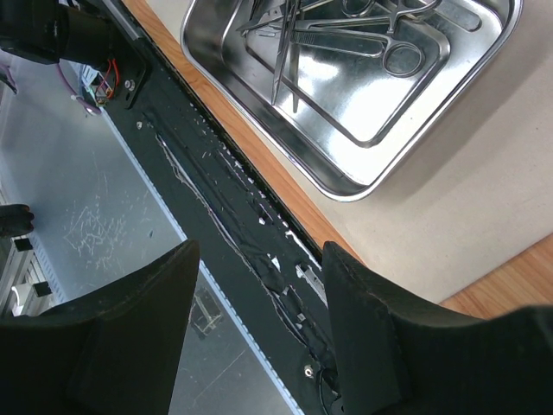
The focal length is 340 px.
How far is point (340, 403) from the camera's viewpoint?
293 millimetres

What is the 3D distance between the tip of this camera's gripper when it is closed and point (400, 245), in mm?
150

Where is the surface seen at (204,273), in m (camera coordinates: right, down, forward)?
(-0.081, 0.079, 0.390)

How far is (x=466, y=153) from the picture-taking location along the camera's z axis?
0.742ft

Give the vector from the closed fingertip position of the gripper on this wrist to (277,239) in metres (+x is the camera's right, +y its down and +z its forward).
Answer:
(0.010, 0.013, 0.180)

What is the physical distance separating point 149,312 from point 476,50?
9.72 inches

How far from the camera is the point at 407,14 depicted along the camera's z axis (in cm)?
24.0

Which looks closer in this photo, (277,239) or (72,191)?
(277,239)

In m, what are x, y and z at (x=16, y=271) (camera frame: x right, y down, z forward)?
(-0.554, 0.143, 0.716)

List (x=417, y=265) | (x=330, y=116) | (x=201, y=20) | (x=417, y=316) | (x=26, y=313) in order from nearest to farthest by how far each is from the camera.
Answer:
(x=417, y=316), (x=417, y=265), (x=330, y=116), (x=201, y=20), (x=26, y=313)

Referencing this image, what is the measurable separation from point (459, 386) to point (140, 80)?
459 millimetres

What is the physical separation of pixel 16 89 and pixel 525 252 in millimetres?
849

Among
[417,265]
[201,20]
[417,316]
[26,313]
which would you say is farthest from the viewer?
[26,313]

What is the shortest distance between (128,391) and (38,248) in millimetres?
734

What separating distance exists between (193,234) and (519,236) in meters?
0.310

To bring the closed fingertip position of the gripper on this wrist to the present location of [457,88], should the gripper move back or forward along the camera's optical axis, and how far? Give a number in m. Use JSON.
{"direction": "forward", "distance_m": 0.041}

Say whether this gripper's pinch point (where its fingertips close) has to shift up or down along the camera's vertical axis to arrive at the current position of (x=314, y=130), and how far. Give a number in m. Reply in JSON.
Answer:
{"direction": "up", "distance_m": 0.084}

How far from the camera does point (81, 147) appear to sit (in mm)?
530

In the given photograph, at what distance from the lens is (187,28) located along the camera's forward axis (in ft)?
1.015

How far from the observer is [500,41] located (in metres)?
0.174

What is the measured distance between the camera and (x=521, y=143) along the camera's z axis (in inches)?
8.20

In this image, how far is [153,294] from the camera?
94 millimetres

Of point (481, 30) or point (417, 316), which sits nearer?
point (417, 316)

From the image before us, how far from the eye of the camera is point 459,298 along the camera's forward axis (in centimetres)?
23.9

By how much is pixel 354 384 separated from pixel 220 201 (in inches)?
11.44

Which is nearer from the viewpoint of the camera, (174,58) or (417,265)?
(417,265)

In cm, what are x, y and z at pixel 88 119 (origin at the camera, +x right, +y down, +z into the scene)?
(-28.5, -13.2, 51.3)
